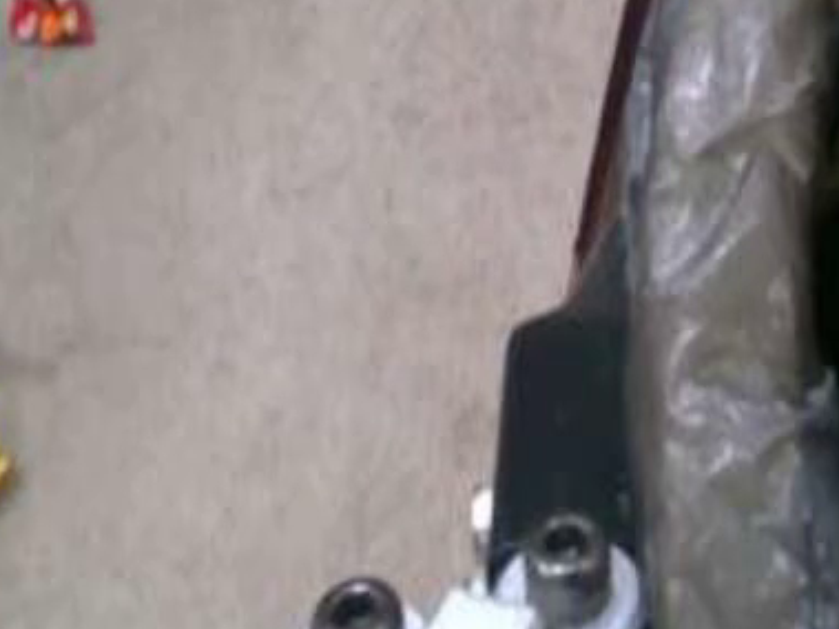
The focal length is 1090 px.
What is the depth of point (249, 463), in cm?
64.0
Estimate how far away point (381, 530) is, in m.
0.61
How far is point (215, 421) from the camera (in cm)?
65.8
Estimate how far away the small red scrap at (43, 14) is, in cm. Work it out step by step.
Actual size ~ 6.9 cm
Opposite edges: (8, 17), (90, 12)
Size in the image = sqrt((90 - 8)**2 + (17 - 12)**2) = 82 px
Depth = focal length * actual size / size in the image = 1090 * 6.9 / 82 = 91.7 cm
